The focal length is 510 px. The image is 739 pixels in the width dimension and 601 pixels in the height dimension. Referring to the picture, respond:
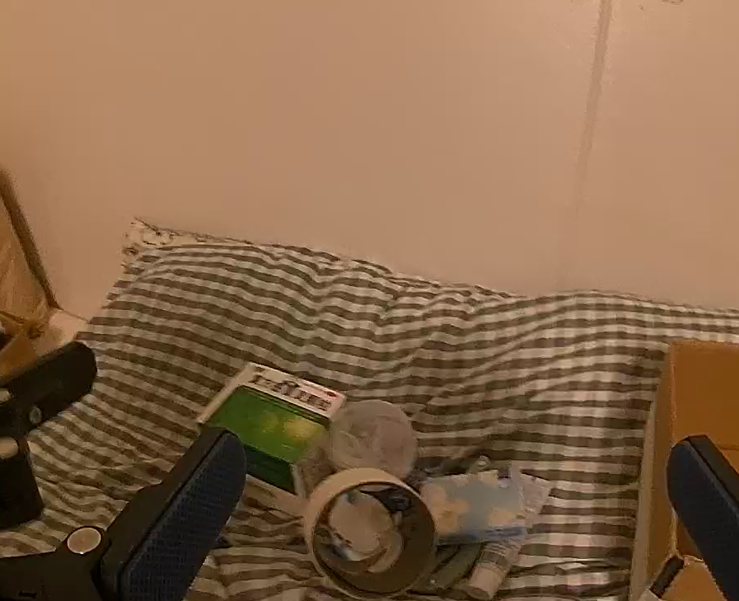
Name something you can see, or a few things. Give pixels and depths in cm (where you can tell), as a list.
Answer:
- clear round tub (373, 435)
- small tube (490, 565): 30.2 cm
- tape roll (371, 532): 31.7 cm
- blue-patterned tissue pack (476, 503): 32.5 cm

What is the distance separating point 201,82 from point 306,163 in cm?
16.5

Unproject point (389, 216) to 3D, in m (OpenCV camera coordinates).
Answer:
(0.021, -0.092, 0.555)

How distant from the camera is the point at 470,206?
521 millimetres

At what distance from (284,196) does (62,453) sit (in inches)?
14.67

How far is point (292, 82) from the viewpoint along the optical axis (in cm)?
50.4

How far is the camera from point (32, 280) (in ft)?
2.55

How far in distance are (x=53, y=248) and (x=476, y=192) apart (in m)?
0.73

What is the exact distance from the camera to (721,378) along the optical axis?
1.009 feet

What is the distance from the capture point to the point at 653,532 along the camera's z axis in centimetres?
23.6

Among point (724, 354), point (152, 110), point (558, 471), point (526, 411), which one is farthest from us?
point (152, 110)

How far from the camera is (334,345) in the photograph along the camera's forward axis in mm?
502

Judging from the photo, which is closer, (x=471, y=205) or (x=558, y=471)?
(x=558, y=471)

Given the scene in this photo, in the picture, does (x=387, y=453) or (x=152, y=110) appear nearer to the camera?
(x=387, y=453)

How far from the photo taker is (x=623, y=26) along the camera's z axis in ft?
1.23

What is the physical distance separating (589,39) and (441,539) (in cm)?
43.7

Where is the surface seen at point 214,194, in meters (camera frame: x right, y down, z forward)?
(-0.198, -0.130, 0.610)

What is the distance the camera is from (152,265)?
57.1cm
